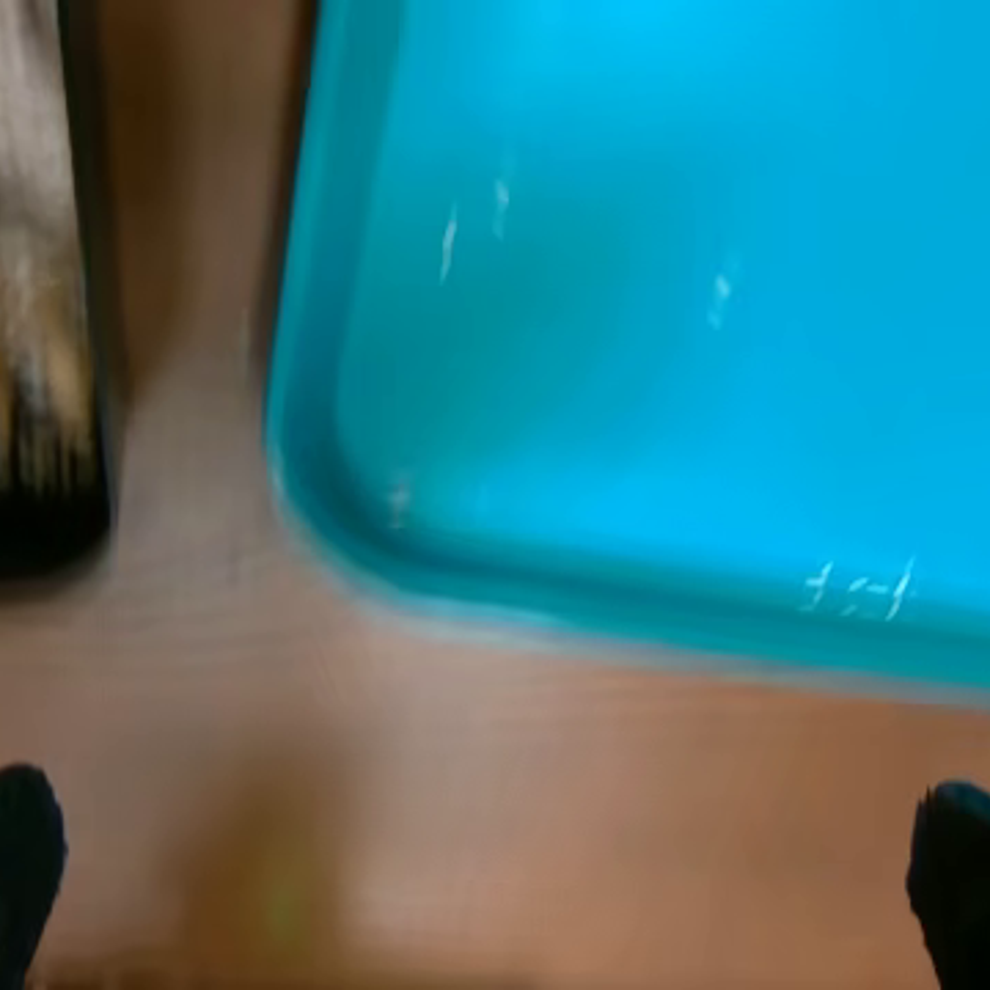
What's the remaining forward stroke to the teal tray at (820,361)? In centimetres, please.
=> About 12.7 centimetres, forward only.
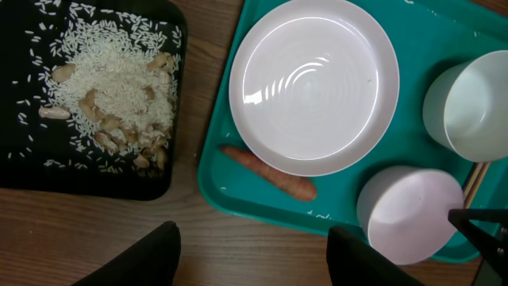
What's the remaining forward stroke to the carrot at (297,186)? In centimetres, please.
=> About 16.8 centimetres, forward only.
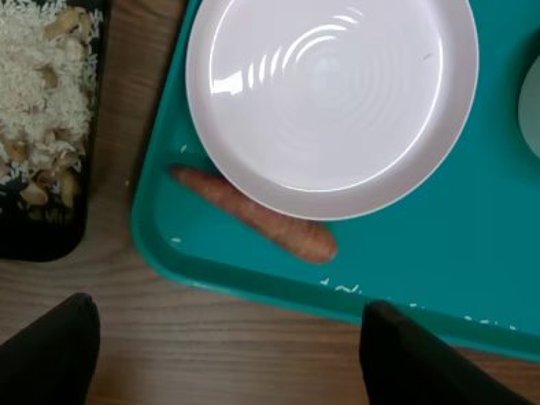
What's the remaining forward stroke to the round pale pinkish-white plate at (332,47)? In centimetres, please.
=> About 21.7 centimetres, forward only.
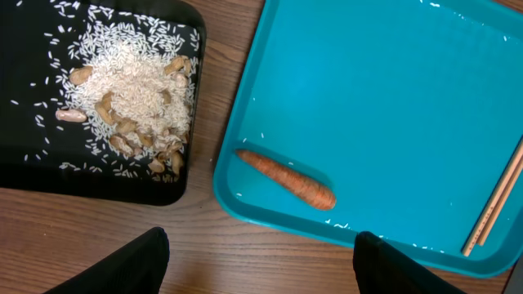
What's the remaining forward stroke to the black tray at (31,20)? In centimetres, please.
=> About 20.1 centimetres, forward only.
